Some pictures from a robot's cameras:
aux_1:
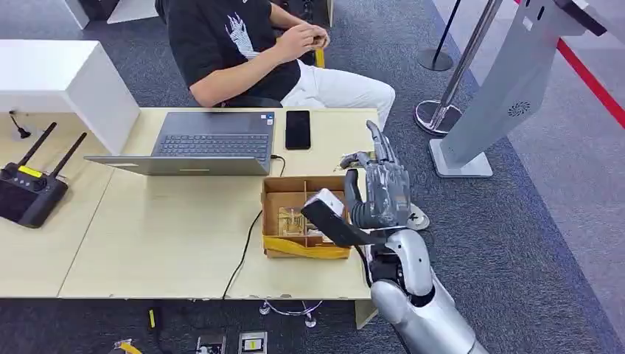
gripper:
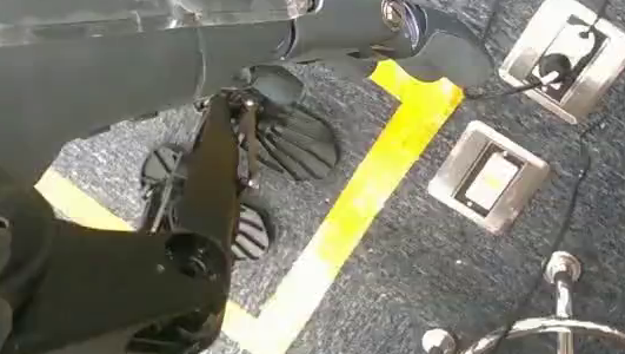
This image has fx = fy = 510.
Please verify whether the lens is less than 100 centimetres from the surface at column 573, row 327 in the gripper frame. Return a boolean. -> True
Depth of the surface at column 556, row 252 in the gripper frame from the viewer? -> Around 59.0 centimetres.
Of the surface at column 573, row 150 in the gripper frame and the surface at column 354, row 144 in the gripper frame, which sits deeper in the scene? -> The surface at column 354, row 144 in the gripper frame.
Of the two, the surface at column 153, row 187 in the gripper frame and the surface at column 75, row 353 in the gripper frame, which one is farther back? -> The surface at column 153, row 187 in the gripper frame.
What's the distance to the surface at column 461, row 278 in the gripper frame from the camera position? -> Around 64.5 centimetres.
